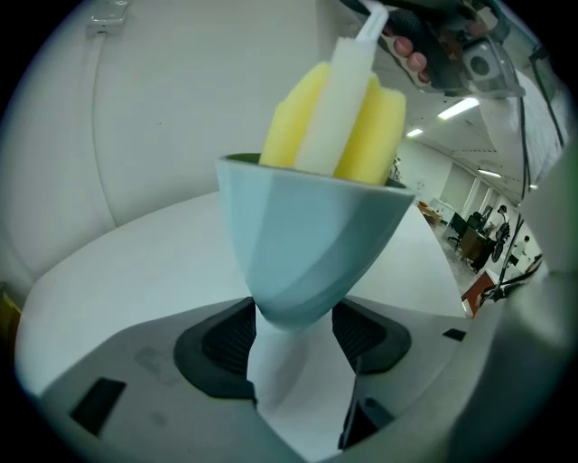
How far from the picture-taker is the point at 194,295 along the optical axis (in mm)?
112

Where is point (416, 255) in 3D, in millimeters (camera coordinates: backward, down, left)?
(-195, 44, -228)

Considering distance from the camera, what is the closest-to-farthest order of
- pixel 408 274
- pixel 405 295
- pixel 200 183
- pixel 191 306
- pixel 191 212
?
pixel 191 306 → pixel 405 295 → pixel 408 274 → pixel 191 212 → pixel 200 183

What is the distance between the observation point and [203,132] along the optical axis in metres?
0.298

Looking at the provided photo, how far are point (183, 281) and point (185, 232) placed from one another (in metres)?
0.103

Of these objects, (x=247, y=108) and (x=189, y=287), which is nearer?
(x=189, y=287)

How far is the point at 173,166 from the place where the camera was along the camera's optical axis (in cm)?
27.3

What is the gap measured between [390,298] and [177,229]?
12.91 inches

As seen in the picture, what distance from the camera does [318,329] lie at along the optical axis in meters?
0.100

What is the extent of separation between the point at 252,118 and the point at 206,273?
0.543 meters

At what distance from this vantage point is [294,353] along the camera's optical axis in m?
0.084

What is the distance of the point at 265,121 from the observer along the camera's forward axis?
46.9 cm

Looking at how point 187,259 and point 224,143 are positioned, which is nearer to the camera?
point 187,259

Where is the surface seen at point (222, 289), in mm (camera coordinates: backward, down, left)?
(-123, 59, 69)

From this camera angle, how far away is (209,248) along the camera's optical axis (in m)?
0.170

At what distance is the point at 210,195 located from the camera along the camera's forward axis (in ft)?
1.098

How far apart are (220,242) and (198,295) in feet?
0.278

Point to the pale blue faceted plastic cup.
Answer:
(307, 243)
